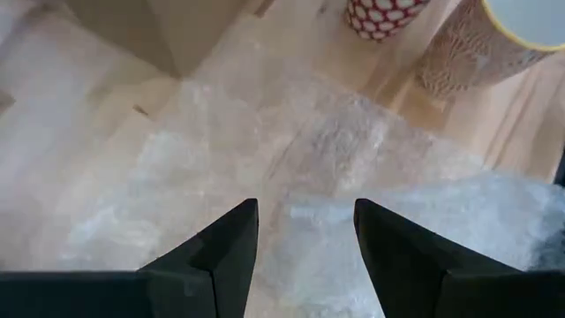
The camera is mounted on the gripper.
1. What's the distance between the gripper's fingertips and the mug @ (499, 34) (millimetres)?
222
